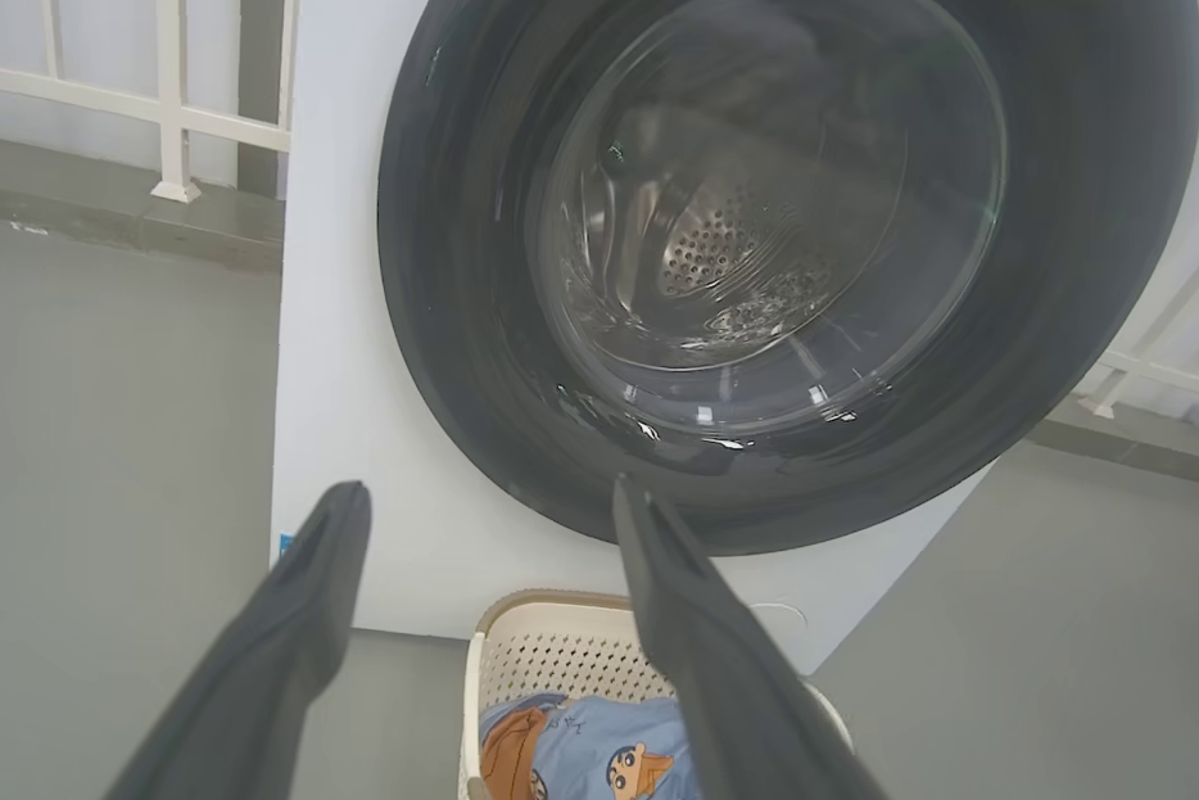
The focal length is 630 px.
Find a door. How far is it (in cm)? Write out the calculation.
Pixel: (458, 256)
Opposite edges: (378, 244), (1162, 244)
Size in pixels = 1162 - 378 = 784 px
Physical size ~ 45.4 cm
Depth = focal length * physical size / size in pixels = 630 * 45.4 / 784 = 36.5 cm
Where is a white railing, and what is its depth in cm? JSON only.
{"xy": [170, 63], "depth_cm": 95.4}
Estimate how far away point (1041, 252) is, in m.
0.38
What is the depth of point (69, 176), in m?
1.11
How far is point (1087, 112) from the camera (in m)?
0.33
